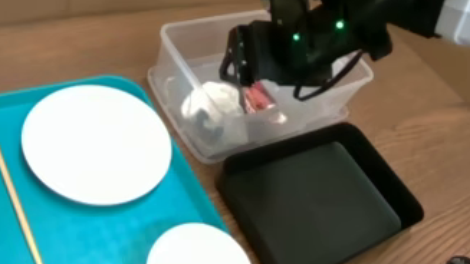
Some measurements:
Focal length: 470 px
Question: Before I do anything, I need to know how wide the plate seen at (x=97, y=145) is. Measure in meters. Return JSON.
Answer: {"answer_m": 0.187}

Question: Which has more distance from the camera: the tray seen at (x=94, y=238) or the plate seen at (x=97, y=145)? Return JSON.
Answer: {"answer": "plate"}

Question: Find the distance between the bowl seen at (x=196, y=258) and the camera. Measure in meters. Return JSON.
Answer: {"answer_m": 0.527}

